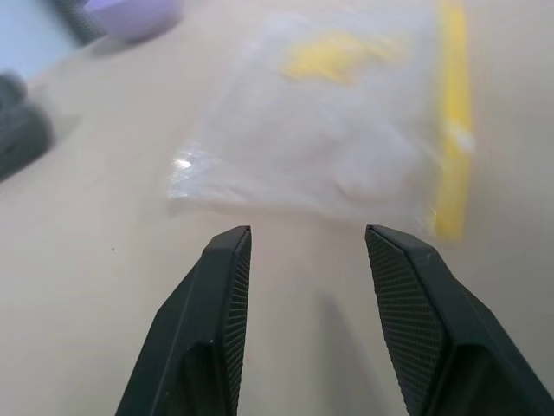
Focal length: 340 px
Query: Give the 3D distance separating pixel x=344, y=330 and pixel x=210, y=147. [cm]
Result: 14.0 cm
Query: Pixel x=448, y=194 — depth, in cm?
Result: 13.2 cm
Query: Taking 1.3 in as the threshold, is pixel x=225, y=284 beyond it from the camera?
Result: yes
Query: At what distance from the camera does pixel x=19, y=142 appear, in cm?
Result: 28.7 cm
